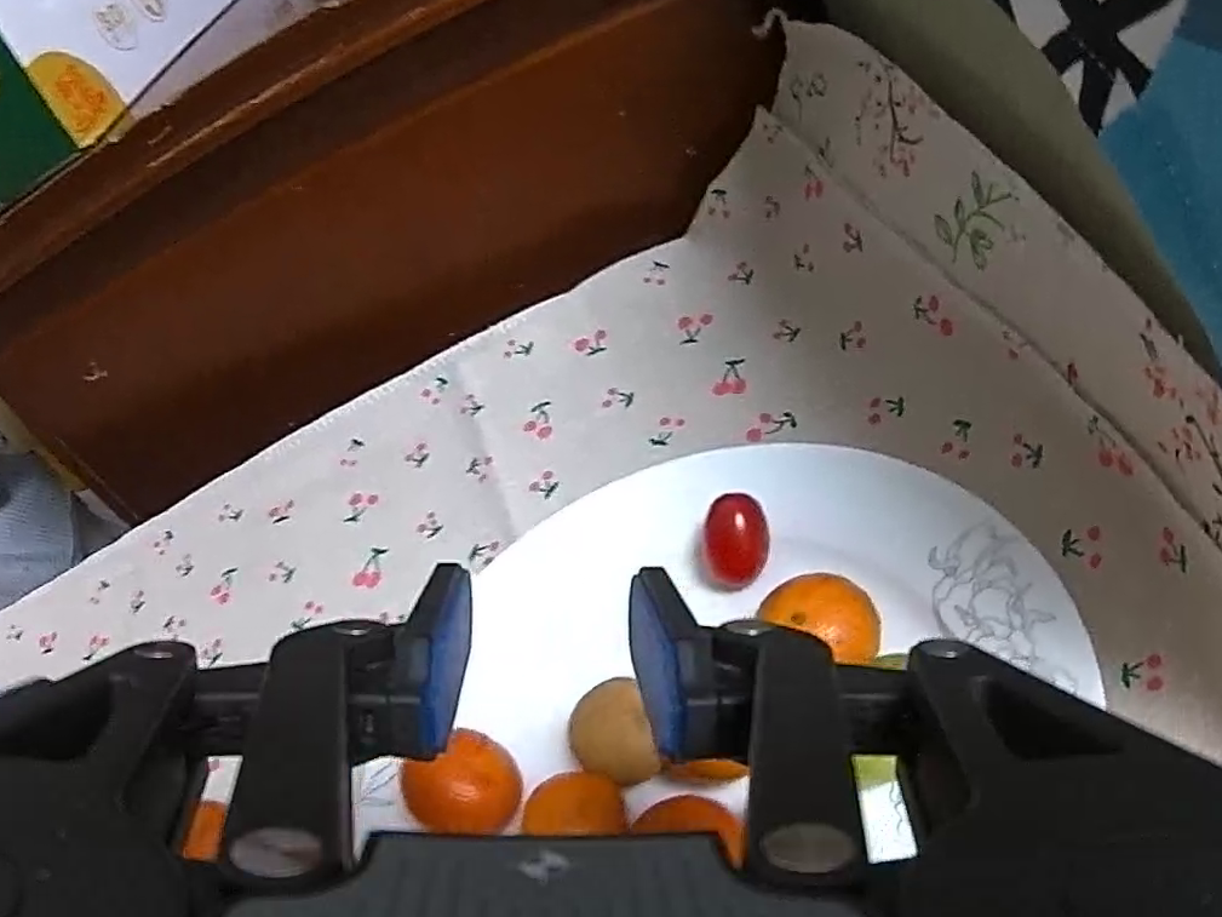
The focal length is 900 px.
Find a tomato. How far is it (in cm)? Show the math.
Location: (733, 537)
Edge pixels: (735, 492), (735, 590)
Size in the image = 590 - 492 = 98 px
Physical size: about 2.9 cm
Depth = focal length * physical size / size in the image = 900 * 2.9 / 98 = 26.6 cm
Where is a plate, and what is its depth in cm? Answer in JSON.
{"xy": [979, 519], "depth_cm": 22.6}
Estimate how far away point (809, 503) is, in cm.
26.2
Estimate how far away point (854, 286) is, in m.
0.306
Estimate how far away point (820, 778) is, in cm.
6.6
